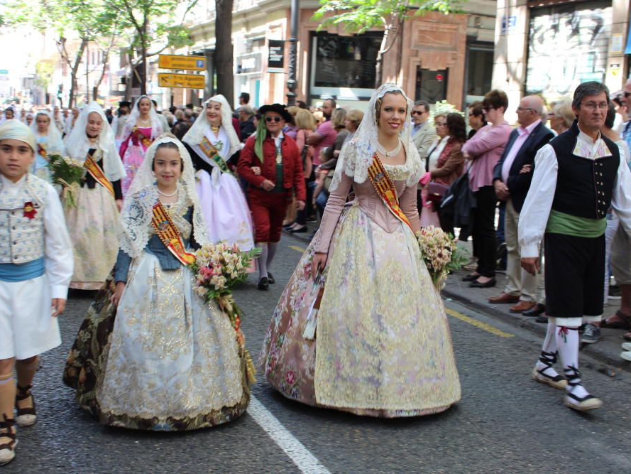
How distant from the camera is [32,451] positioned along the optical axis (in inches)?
165

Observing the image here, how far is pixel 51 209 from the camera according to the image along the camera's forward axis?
14.2 feet

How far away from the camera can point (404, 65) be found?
2692 cm

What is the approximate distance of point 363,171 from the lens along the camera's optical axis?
16.1 feet

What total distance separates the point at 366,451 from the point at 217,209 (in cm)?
510

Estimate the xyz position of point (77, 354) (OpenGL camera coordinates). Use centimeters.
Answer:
(-142, -70, -471)

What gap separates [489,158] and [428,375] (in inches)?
183

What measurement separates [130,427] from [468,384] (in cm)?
246

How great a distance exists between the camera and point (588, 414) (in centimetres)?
512

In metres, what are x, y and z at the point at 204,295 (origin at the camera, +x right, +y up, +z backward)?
(-0.64, -0.34, -4.50)

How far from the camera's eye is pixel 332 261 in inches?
191

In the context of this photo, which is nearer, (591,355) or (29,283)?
(29,283)

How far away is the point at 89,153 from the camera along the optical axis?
27.4ft

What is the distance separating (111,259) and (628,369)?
5.15 meters

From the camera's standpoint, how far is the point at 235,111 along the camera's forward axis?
16.6 meters

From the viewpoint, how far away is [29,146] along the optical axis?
4242 mm

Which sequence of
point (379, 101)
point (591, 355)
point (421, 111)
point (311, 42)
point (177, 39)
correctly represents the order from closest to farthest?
point (379, 101) → point (591, 355) → point (421, 111) → point (311, 42) → point (177, 39)

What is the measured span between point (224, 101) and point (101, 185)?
172 centimetres

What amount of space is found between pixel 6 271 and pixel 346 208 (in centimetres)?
207

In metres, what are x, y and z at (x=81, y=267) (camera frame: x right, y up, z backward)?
(-2.42, -0.32, -8.15)

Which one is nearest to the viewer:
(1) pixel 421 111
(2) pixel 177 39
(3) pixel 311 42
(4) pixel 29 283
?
(4) pixel 29 283

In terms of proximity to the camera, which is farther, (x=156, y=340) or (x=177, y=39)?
(x=177, y=39)
